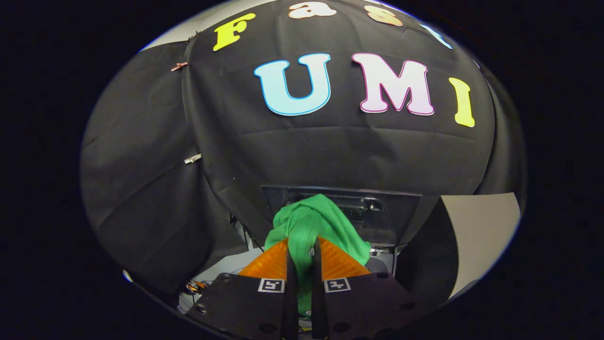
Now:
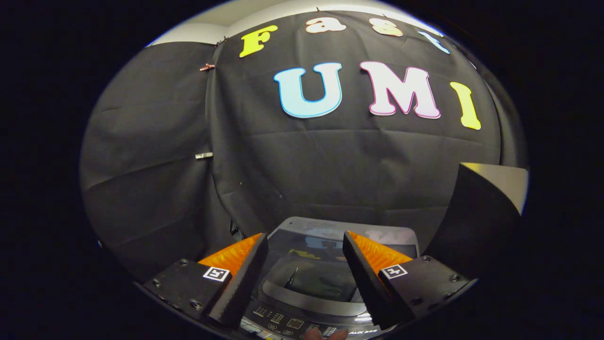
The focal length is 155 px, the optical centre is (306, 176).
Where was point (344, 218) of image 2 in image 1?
hidden
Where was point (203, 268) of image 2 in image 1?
on the gripper
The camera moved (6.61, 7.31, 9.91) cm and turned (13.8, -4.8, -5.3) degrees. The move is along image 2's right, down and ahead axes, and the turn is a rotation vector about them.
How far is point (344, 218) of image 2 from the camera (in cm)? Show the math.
Same point in image 1: hidden, so can't triangulate
Depth by eye ≈ 57.7 cm
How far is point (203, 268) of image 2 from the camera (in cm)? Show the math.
Same point in image 1: it moves with the camera, so can't triangulate
Depth by eye ≈ 6.1 cm
